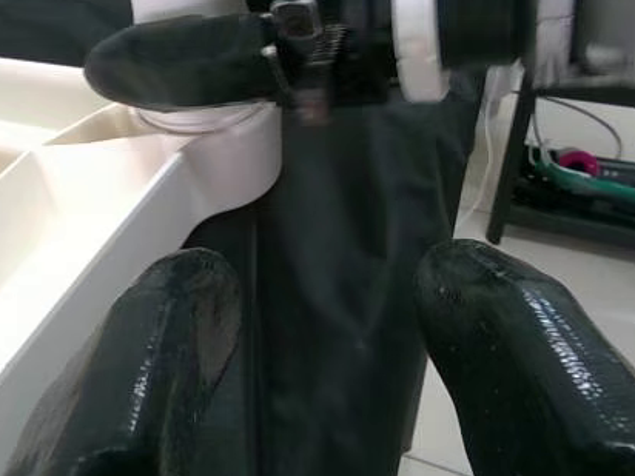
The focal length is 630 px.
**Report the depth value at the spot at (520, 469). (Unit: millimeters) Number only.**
69

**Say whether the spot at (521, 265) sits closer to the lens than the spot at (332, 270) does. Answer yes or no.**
yes

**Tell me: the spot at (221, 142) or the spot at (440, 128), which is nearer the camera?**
spot at (221, 142)

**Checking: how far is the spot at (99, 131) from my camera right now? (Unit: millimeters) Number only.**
219

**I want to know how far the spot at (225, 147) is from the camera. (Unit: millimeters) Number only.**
216

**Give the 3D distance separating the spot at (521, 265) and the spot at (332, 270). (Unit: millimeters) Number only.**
142

